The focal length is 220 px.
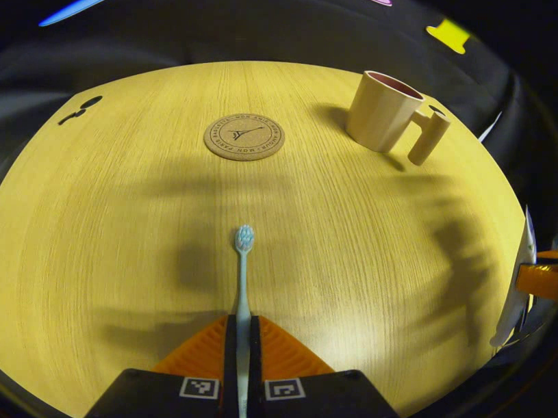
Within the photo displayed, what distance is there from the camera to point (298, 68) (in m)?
0.401

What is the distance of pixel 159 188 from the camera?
0.179 metres

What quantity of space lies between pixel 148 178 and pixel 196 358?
7.19 inches

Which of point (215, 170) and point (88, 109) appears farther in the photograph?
point (88, 109)

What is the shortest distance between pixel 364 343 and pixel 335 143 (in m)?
0.233

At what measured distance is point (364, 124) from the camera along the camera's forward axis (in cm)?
22.6

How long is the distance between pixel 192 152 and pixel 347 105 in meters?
0.273

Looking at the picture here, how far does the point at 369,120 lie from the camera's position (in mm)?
216

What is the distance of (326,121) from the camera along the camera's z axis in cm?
27.3

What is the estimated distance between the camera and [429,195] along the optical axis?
0.226 metres

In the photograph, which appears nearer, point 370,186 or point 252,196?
point 252,196

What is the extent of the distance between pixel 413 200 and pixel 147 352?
0.969 ft

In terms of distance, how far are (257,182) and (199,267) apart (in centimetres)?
9.9

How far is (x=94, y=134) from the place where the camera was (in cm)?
21.3

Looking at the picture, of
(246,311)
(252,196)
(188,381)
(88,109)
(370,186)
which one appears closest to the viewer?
(188,381)

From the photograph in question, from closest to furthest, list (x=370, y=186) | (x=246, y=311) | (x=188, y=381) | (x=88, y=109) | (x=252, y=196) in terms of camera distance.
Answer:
(x=188, y=381) → (x=246, y=311) → (x=252, y=196) → (x=370, y=186) → (x=88, y=109)

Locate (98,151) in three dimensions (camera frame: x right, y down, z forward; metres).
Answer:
(-0.219, -0.090, 0.196)

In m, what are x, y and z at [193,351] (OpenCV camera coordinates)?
(-0.040, 0.080, 0.081)

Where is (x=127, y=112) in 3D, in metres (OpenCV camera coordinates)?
(-0.219, -0.176, 0.245)

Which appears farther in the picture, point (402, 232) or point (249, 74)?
point (249, 74)

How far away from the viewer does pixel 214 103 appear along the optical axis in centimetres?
26.9

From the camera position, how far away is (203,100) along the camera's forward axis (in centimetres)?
27.3

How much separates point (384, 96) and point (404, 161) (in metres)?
0.109
